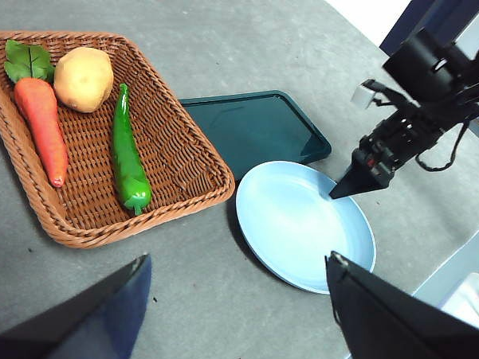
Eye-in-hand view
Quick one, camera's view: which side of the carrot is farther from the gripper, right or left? Left.
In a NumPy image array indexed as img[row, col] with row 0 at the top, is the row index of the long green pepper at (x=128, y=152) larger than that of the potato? Yes.
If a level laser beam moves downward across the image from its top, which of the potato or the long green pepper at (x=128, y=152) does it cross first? The potato.
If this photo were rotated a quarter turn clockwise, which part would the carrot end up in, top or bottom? Top.
